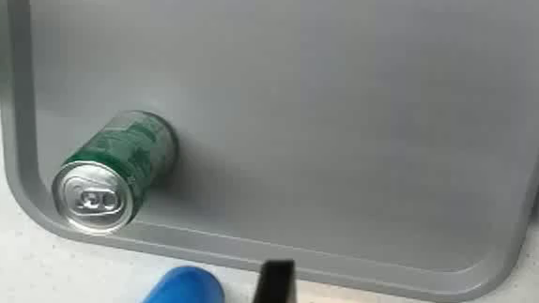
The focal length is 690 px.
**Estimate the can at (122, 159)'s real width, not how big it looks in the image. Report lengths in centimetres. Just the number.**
5.3

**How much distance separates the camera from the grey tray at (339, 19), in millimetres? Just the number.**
489

